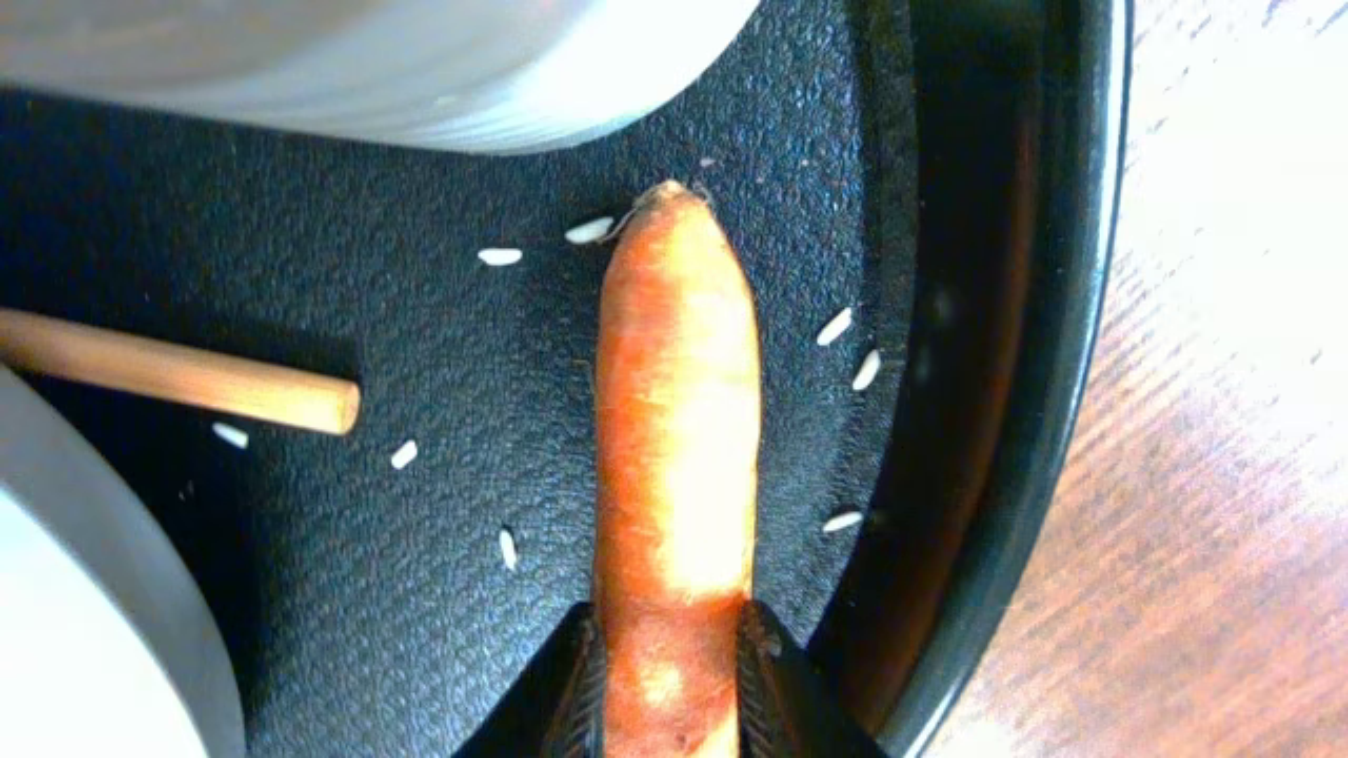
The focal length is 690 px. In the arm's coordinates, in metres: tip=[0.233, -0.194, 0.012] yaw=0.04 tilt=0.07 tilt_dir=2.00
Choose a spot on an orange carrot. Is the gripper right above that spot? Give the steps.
Orange carrot: pixel (675, 422)
Going straight down, the gripper lands at: (669, 622)
Gap right in the picture ≈ 0.001 m
Gap up in the picture ≈ 0.030 m
Picture right, in the arm's axes = (cos(yaw), sin(yaw)) = (cos(0.04), sin(0.04)) = (0.999, 0.040)
Picture up, in the arm's axes = (-sin(yaw), cos(yaw)) = (-0.040, 0.999)
Move = gap right × picture right + gap up × picture up = 0.001 × (0.999, 0.040) + 0.030 × (-0.040, 0.999) = (0.000, 0.030) m
Target = tip + move = (0.233, -0.194) + (0.000, 0.030) = (0.233, -0.164) m
Distance to move = √(0.000² + 0.030²) = 0.030 m
Lined up (within 0.02 m)? 0.030 ≥ 0.02, so no
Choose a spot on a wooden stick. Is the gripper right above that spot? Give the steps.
Wooden stick: pixel (190, 369)
Going straight down, the gripper lands at: (669, 622)
Gap right in the picture ≈ -0.072 m
Gap up in the picture ≈ 0.030 m
Picture right, in the arm's axes = (cos(yaw), sin(yaw)) = (cos(0.04), sin(0.04)) = (0.999, 0.040)
Picture up, in the arm's axes = (-sin(yaw), cos(yaw)) = (-0.040, 0.999)
Move = gap right × picture right + gap up × picture up = -0.072 × (0.999, 0.040) + 0.030 × (-0.040, 0.999) = (-0.073, 0.027) m
Target = tip + move = (0.233, -0.194) + (-0.073, 0.027) = (0.160, -0.167) m
Distance to move = √((-0.073)² + 0.027²) = 0.078 m
Lined up (within 0.02 m)? 0.078 ≥ 0.02, so no
